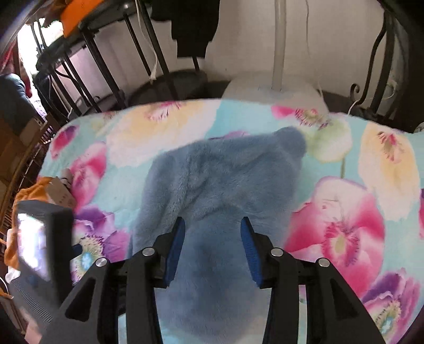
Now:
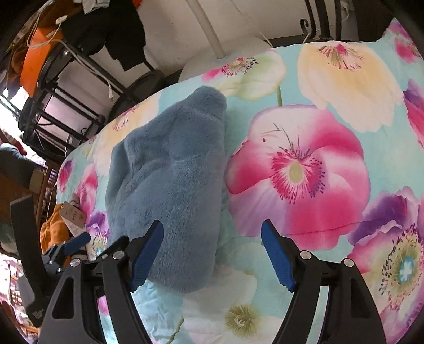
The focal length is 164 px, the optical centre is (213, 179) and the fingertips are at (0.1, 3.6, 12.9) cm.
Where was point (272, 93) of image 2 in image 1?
[337, 161]
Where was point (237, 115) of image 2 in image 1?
[305, 171]
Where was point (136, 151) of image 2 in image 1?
[201, 173]
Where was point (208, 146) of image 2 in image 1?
[288, 201]
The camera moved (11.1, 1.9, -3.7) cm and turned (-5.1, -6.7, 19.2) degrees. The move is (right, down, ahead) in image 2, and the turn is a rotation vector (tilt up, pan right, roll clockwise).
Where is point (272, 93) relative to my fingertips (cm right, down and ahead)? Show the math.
In image 1: (337, 161)
Lens distortion: too large to triangulate
Depth by eye ≈ 21.5 cm
Right of the camera ≈ 9.1 cm
Down from the camera ≈ -13.4 cm
Offset = (right, down, depth) - fingertips = (9.1, -13.4, 21.5) - (0.1, 3.6, 12.9) = (9.0, -17.0, 8.6) cm
Would closing now pinch that exact spot? no
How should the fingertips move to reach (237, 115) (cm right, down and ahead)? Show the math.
In image 1: (305, 171)
Lens distortion: too large to triangulate
Depth by eye ≈ 23.4 cm
Right of the camera ≈ 3.7 cm
Down from the camera ≈ -9.9 cm
Offset = (right, down, depth) - fingertips = (3.7, -9.9, 23.4) - (0.1, 3.6, 12.9) = (3.6, -13.5, 10.5) cm
Would closing now pinch that exact spot? no
